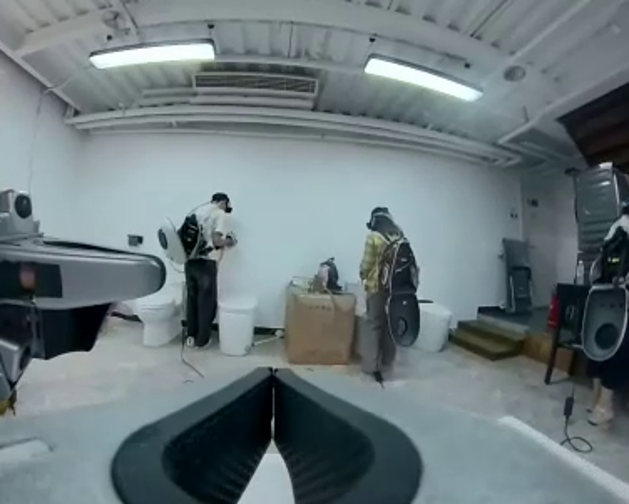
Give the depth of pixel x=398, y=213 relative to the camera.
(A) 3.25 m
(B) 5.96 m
(A)
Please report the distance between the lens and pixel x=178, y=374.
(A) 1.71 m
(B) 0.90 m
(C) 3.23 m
(A)
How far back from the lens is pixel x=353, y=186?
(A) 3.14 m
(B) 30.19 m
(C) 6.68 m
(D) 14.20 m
(A)
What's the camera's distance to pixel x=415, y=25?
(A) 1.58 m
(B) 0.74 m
(A)
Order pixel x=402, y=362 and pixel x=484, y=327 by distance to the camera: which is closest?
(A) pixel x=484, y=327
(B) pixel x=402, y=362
(B)
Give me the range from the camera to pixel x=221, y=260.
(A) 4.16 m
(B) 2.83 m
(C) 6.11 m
(B)
